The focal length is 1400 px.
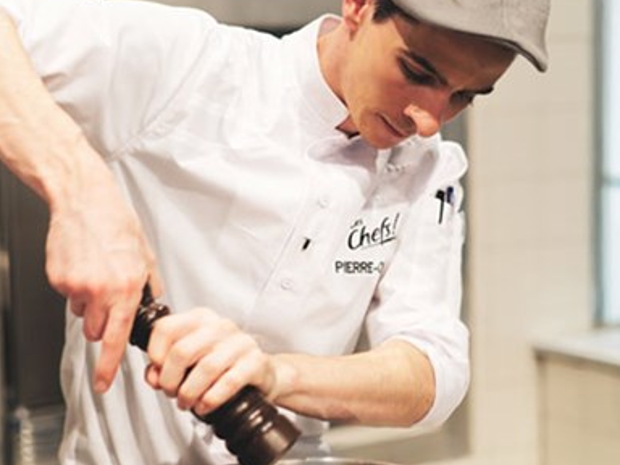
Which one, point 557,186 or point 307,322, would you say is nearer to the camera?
point 307,322

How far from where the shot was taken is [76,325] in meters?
1.72

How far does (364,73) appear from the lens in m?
1.58

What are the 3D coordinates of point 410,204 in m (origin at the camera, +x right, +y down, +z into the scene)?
(0.12, -0.03, 1.73)

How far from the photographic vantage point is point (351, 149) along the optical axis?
1712mm

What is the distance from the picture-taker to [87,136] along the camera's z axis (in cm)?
165

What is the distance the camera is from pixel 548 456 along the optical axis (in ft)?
11.0

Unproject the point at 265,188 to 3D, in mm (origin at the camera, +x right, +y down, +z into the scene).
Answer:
(-54, -54, 1697)

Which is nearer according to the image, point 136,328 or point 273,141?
point 136,328

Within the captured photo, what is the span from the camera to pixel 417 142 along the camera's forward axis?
1739 millimetres

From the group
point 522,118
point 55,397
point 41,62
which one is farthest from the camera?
point 522,118

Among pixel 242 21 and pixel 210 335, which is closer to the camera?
pixel 210 335

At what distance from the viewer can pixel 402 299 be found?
1.68 metres

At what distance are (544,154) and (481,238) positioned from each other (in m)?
0.26

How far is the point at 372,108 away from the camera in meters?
1.59

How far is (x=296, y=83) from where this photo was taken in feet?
5.58

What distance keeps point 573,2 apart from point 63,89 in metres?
1.91

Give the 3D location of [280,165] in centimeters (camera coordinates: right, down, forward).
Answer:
(-4, -8, 170)

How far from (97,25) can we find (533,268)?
1.87 m

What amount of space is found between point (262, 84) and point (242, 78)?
0.03 metres

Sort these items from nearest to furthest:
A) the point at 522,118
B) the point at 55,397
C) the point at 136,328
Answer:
the point at 136,328
the point at 55,397
the point at 522,118

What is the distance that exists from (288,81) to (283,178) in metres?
0.12

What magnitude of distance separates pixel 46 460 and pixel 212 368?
142 centimetres
